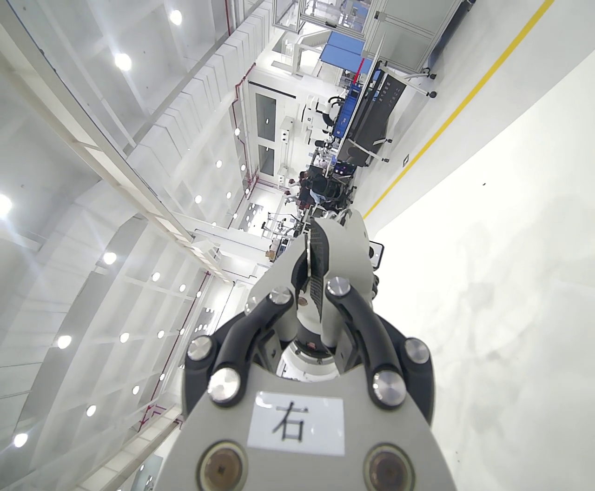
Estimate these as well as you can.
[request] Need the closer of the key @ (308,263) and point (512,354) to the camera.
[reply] the key @ (308,263)
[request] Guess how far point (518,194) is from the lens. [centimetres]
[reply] 27.0 centimetres
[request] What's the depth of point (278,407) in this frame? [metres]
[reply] 0.063 metres
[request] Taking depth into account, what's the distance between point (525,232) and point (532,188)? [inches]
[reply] 2.3 inches
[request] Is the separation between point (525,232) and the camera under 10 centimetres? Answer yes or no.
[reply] no
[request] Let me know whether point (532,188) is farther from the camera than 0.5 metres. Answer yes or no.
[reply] no
